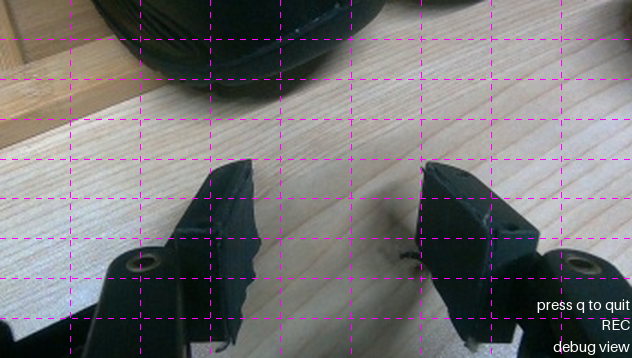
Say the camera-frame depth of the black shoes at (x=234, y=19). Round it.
10 cm
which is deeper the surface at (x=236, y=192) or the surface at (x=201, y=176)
The surface at (x=201, y=176)
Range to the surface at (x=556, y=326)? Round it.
6 cm
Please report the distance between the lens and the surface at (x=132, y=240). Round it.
11 cm
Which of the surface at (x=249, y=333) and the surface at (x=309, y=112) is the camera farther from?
The surface at (x=309, y=112)
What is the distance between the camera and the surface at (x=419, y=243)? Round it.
11 cm
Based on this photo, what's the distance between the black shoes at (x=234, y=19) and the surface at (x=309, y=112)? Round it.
4 cm
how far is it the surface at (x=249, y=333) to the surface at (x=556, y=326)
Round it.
7 cm
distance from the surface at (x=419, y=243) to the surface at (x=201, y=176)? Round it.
6 cm
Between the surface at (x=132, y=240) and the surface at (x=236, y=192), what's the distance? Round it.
5 cm
